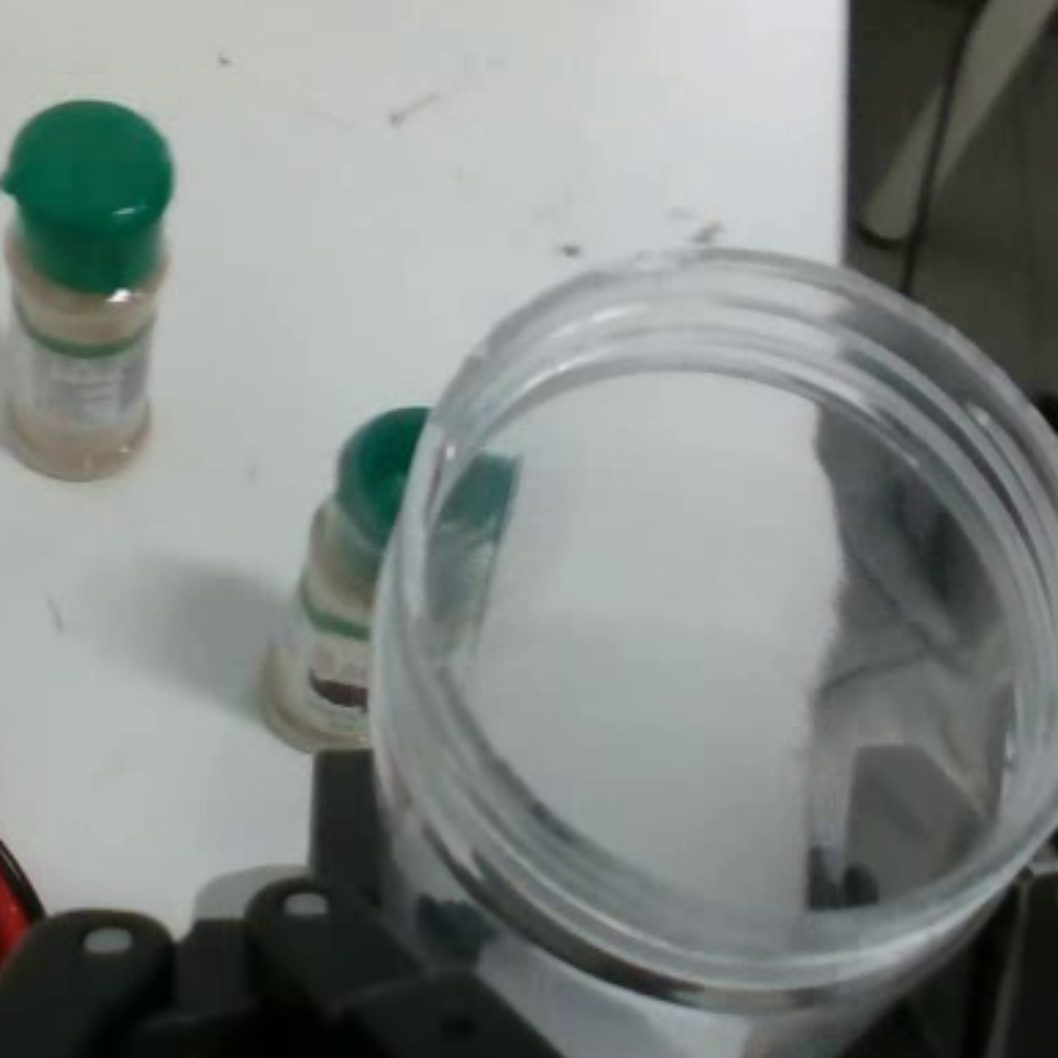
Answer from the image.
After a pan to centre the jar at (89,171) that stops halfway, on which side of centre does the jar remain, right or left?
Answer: left
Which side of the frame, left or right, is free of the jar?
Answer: right
